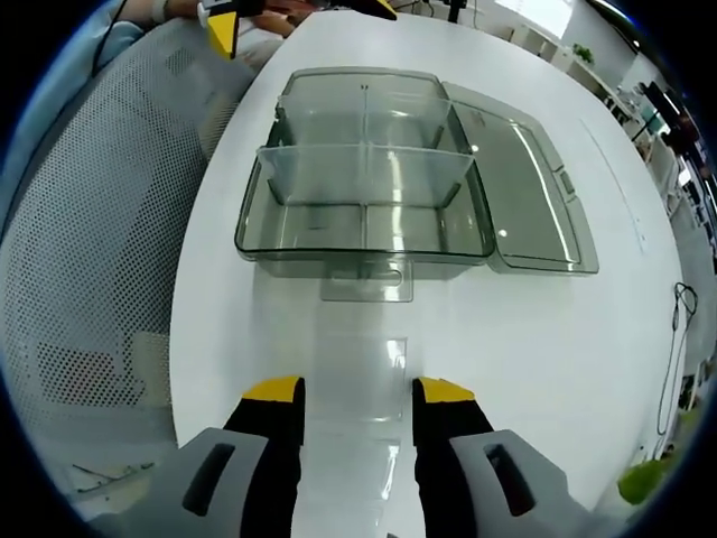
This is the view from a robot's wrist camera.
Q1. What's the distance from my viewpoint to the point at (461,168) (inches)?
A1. 4.3 inches

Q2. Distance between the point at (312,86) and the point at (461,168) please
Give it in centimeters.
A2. 13.7 centimeters

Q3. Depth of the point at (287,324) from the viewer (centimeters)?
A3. 13.0 centimeters

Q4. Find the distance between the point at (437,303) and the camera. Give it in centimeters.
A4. 13.5 centimeters

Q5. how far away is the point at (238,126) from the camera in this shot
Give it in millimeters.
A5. 178 millimeters

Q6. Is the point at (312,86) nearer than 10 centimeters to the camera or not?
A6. No

